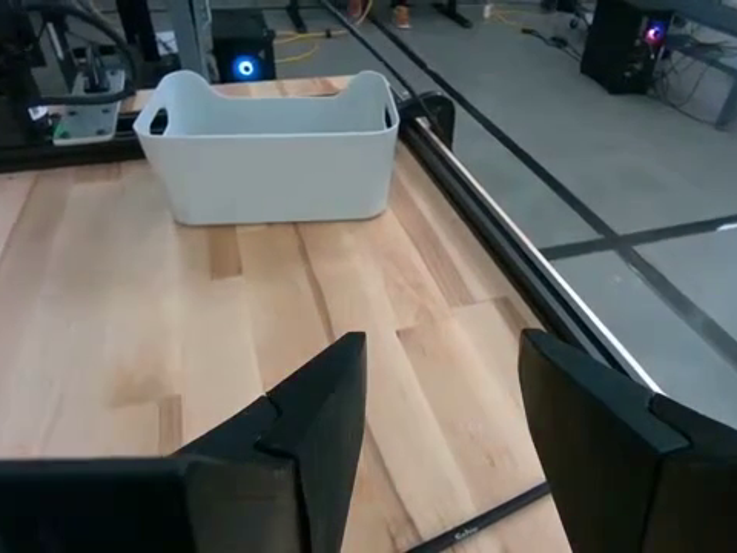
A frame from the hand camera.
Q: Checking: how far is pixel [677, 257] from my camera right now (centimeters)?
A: Maybe 178.4 cm.
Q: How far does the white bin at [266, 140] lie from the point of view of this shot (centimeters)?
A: Its depth is about 36.6 cm.
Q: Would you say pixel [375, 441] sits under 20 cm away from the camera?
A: Nope
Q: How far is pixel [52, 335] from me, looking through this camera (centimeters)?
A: That's 32.8 cm.
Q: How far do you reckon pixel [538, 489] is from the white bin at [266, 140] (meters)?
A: Best guess: 0.286 m.
